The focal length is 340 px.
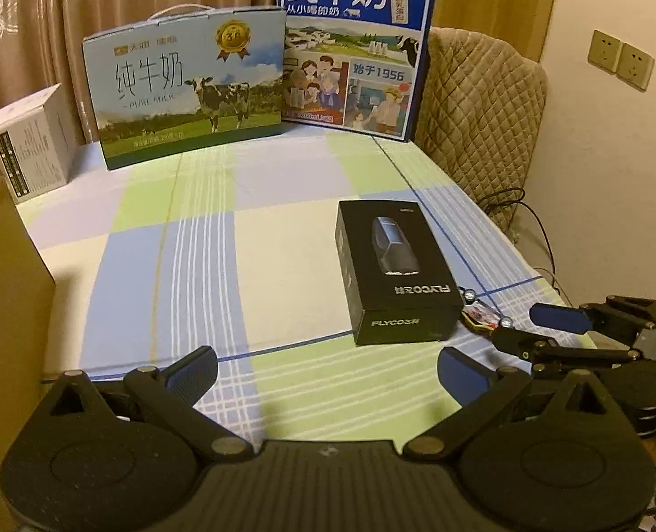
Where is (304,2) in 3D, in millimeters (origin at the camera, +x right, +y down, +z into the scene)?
(-35, -388, 381)

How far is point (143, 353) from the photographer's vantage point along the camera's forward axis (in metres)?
0.229

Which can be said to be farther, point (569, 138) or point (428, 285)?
point (569, 138)

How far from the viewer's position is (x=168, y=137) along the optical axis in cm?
41.7

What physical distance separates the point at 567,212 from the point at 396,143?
0.535 metres

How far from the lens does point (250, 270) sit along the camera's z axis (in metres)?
0.299

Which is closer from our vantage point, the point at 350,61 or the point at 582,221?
the point at 350,61

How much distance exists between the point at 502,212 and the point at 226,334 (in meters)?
0.840

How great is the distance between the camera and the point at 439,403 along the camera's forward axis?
0.221 metres

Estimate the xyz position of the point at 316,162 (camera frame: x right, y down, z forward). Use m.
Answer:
(-0.015, -0.140, 0.441)

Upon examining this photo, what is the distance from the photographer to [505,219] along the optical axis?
2.835ft

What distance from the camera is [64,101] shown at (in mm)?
361

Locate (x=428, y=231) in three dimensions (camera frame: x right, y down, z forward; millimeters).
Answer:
(89, -31, 289)

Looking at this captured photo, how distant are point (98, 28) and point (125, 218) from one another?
118.5 cm

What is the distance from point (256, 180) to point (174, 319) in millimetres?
214

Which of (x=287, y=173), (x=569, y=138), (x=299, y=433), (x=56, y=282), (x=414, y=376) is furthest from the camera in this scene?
(x=569, y=138)

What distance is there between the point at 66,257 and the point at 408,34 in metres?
0.522

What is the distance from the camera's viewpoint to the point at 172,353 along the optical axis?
0.233 meters

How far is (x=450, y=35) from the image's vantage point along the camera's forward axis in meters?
0.489

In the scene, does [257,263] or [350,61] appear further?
[350,61]

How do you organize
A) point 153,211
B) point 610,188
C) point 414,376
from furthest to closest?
point 610,188
point 153,211
point 414,376

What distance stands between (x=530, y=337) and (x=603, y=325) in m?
0.062

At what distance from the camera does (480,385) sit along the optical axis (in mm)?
98
